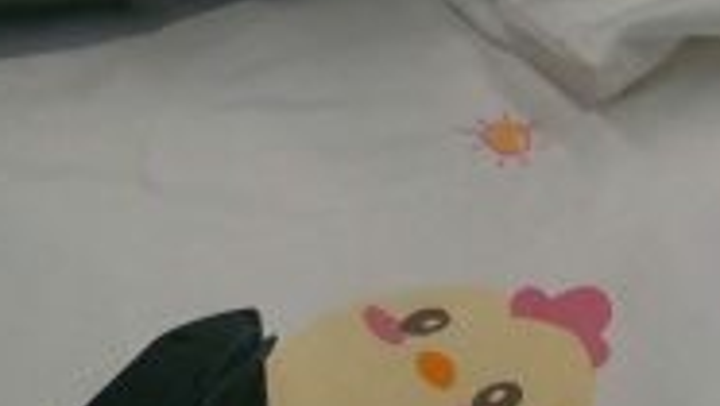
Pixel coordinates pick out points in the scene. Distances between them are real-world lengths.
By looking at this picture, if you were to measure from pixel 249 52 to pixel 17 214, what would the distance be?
0.098m

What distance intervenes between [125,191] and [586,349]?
0.471ft

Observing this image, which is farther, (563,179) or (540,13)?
(540,13)

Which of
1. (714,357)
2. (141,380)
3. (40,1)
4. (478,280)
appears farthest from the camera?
(40,1)

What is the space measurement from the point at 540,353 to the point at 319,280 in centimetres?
6.3

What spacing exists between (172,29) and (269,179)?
0.314ft

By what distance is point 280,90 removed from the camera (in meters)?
0.294

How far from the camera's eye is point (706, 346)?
0.198m

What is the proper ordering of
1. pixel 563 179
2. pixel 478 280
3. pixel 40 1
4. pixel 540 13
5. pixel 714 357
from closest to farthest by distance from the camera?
pixel 714 357
pixel 478 280
pixel 563 179
pixel 540 13
pixel 40 1

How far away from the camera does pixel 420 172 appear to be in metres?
0.258

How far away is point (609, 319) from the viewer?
0.682 feet

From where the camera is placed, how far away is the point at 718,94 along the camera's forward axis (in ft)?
0.879

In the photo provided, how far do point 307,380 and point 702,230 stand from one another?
0.382 ft

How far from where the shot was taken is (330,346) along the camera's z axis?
8.34 inches

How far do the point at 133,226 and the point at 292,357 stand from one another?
70 millimetres

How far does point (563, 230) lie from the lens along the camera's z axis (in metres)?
0.233

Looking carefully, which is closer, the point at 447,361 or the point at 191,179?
the point at 447,361

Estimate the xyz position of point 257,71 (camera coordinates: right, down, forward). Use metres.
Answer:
(-0.033, -0.044, 0.304)

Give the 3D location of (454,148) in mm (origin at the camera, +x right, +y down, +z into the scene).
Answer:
(30, -17, 265)

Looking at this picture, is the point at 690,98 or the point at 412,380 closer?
the point at 412,380

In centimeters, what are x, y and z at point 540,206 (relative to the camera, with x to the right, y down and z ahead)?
(5.2, 0.1, 24.2)

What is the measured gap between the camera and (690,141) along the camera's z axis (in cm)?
25.4

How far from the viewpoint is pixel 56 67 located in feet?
1.028
